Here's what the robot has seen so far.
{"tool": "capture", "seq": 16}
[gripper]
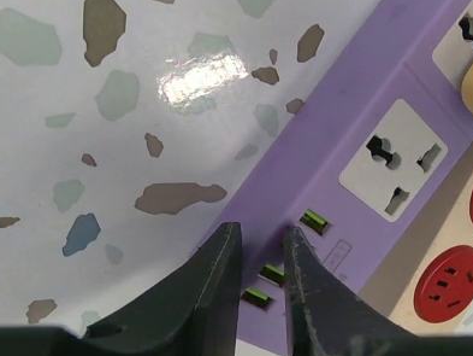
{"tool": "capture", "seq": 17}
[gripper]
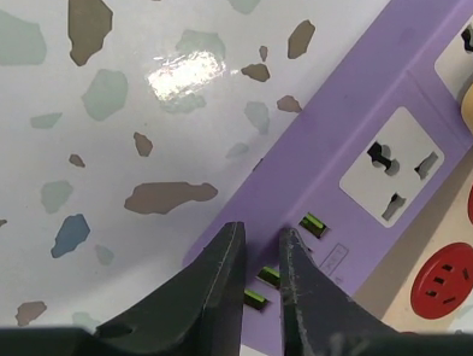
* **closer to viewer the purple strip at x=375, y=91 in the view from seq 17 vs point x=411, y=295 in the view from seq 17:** The purple strip at x=375, y=91 in the view from seq 17
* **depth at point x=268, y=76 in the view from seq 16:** 16 cm
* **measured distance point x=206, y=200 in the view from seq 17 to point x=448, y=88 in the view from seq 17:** 9 cm
